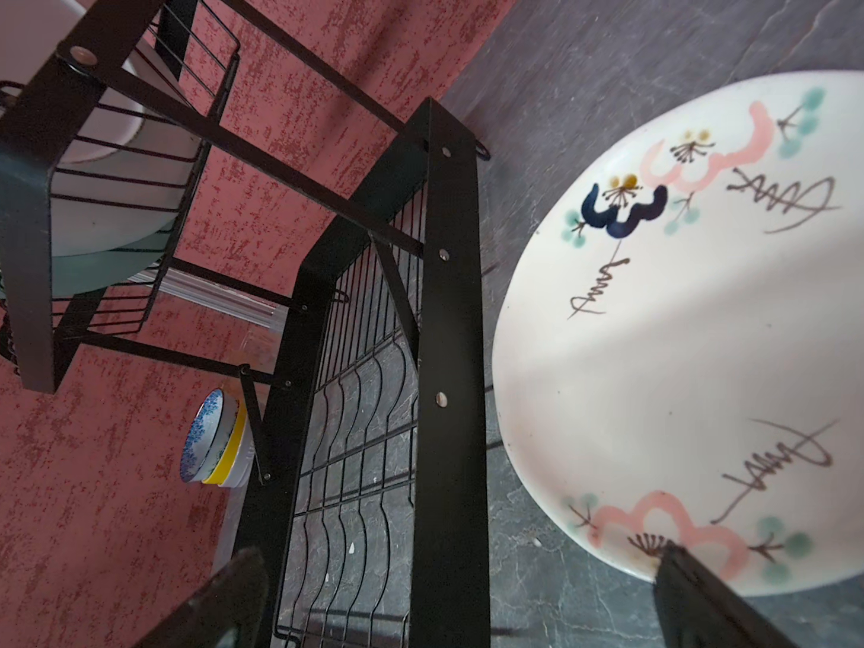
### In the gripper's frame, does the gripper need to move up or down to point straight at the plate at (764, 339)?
up

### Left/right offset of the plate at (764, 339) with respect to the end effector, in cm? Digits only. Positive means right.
11.9

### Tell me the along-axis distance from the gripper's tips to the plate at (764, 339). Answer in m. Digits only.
0.073

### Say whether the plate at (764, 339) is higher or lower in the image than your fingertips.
higher

